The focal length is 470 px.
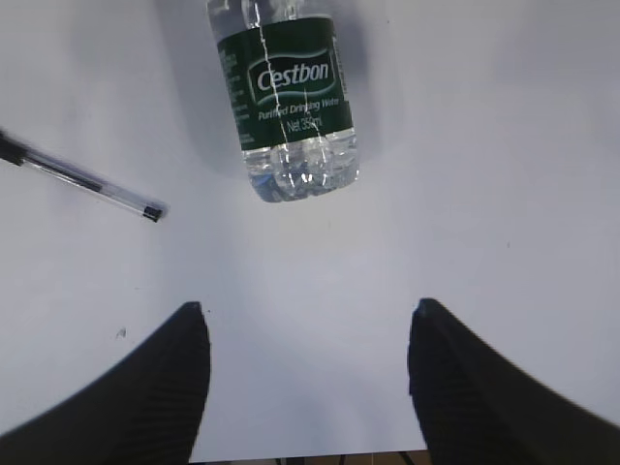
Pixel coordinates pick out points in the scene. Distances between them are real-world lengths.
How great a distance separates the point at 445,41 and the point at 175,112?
16.1 centimetres

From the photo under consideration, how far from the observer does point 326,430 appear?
32.6 centimetres

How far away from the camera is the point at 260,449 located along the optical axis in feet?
1.076

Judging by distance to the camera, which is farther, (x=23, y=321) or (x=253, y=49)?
(x=23, y=321)

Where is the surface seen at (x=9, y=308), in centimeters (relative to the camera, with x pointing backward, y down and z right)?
(-30.1, 5.9, -19.0)

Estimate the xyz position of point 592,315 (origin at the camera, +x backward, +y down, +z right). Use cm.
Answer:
(-31.2, 6.6, 18.2)

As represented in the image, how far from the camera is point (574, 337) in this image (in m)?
0.315

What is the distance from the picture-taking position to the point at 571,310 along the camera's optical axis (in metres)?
0.311

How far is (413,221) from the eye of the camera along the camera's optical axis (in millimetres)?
296

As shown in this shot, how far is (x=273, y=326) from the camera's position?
30.9cm

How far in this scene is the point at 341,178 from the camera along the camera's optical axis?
237 millimetres

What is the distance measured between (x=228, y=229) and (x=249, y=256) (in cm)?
2.2

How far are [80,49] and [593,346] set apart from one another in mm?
367

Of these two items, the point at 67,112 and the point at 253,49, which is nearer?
the point at 253,49

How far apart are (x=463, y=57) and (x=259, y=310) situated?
0.647ft

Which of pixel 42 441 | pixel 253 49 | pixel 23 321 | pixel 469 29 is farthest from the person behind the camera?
pixel 23 321

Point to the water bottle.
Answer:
(288,97)

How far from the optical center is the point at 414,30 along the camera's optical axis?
27.3 centimetres
